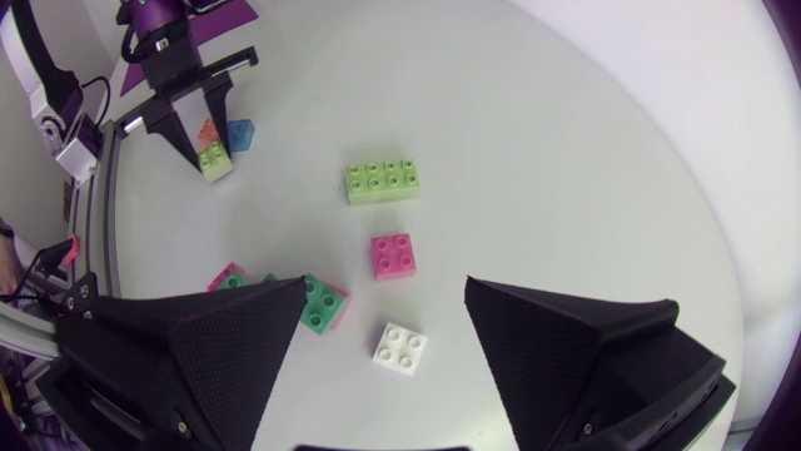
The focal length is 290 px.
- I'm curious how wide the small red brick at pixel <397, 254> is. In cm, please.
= 3.3
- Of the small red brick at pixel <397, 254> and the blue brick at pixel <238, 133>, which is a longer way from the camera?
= blue brick
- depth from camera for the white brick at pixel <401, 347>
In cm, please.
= 18.7
